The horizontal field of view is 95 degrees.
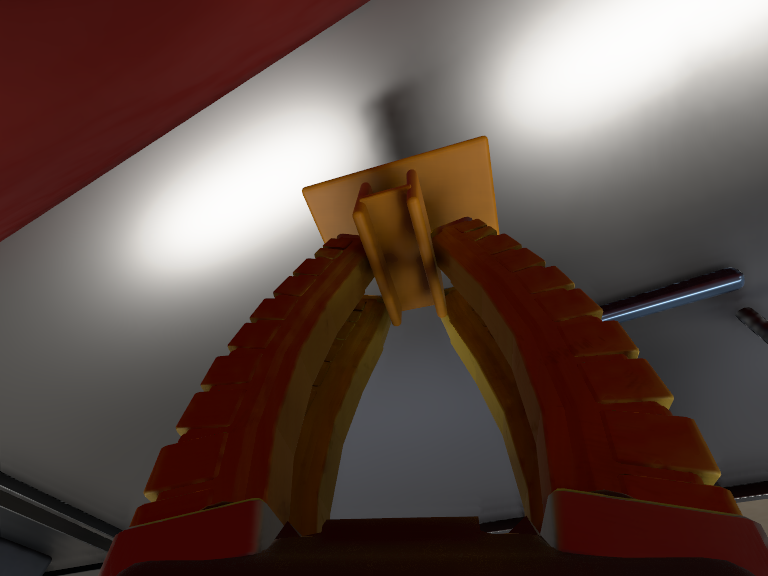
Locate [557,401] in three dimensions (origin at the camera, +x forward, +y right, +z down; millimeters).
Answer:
(67, 33, 22)

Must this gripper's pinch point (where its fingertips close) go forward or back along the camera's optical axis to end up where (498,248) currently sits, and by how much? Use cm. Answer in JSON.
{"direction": "back", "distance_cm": 3.5}

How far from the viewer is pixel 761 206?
0.23 metres

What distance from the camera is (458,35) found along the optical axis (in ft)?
0.62

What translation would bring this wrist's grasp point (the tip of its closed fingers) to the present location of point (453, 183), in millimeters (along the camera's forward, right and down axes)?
(0, 18, -40)

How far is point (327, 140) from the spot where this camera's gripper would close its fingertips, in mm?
127

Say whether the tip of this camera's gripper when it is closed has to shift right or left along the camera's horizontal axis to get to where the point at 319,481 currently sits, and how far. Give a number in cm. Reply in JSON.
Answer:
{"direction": "left", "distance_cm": 2.8}

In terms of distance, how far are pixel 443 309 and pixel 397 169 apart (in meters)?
0.06

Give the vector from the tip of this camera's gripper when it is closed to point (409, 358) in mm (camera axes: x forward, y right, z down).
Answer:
(188, 13, 70)

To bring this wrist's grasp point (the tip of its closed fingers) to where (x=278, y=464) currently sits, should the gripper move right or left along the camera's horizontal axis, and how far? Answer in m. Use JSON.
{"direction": "left", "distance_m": 0.032}

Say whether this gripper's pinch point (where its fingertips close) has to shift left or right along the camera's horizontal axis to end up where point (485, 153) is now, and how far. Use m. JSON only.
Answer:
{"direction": "right", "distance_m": 0.029}

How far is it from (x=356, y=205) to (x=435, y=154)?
0.05 m

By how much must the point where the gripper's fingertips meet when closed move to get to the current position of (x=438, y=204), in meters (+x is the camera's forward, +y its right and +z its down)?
(0.006, 0.013, -0.033)

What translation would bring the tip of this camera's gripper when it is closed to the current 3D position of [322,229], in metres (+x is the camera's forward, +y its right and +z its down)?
(0.015, -0.039, -0.023)

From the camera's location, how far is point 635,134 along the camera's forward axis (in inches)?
8.39

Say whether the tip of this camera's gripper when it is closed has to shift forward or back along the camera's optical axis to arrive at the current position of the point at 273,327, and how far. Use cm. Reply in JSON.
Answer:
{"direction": "back", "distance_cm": 4.9}

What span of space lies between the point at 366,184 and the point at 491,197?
55 millimetres

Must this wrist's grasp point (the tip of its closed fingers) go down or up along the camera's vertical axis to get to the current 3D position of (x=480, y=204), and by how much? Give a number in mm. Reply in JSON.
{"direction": "up", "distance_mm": 32}

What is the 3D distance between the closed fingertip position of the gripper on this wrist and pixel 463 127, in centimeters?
12.3

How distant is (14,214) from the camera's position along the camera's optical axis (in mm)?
184
